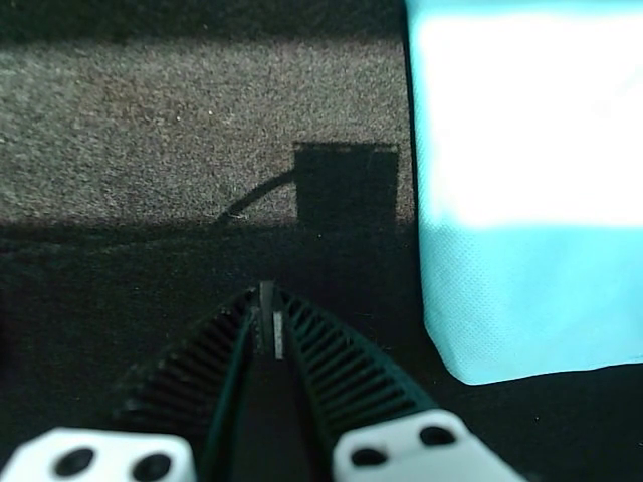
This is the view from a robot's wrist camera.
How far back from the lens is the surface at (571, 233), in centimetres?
Roughly 17 centimetres from the viewpoint.

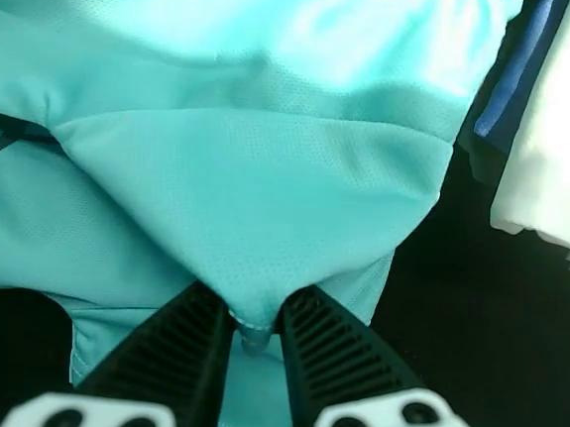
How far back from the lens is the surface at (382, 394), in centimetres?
Roughly 8 centimetres from the viewpoint.

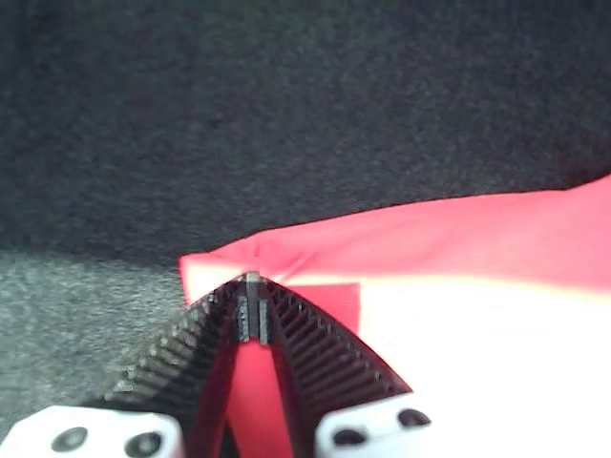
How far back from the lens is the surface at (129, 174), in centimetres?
Roughly 13 centimetres from the viewpoint.

